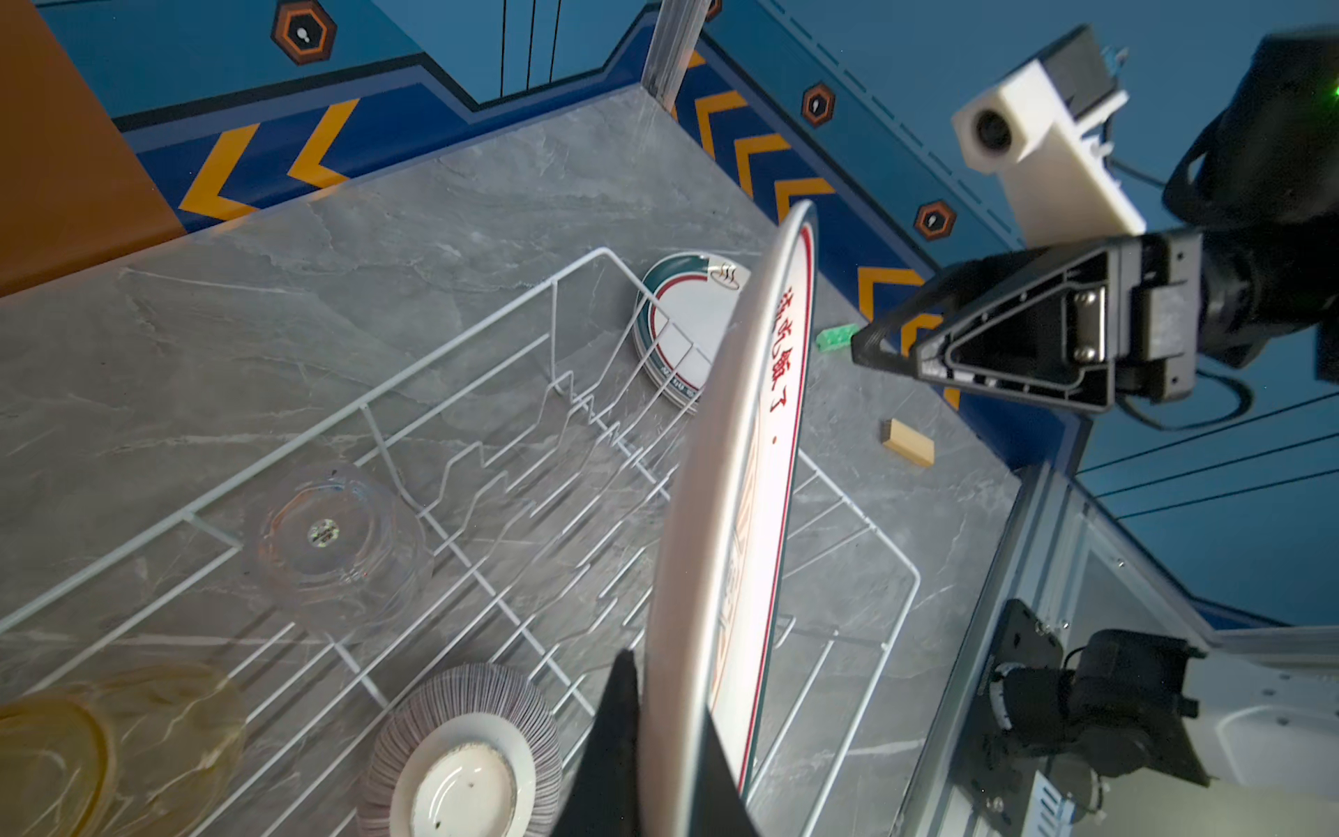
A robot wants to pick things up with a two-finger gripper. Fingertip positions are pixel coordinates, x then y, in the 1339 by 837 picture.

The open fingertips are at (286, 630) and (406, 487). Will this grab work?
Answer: Yes

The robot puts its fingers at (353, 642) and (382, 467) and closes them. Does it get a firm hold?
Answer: Yes

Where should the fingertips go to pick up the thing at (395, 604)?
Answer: [[257, 615], [414, 485]]

